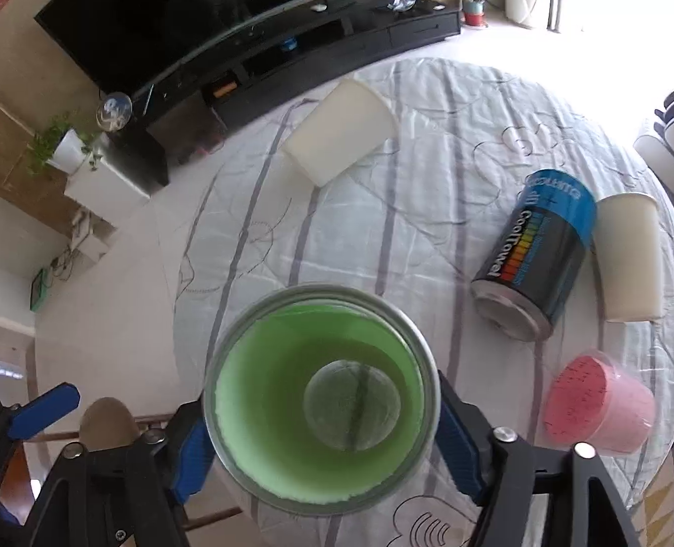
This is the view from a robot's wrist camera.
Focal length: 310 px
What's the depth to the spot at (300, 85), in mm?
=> 1405
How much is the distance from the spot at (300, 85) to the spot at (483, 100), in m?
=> 1.426
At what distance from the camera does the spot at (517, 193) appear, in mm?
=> 233
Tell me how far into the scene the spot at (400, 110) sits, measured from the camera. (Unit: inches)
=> 11.7
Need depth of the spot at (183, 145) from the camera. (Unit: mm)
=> 1594
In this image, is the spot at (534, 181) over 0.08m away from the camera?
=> Yes.
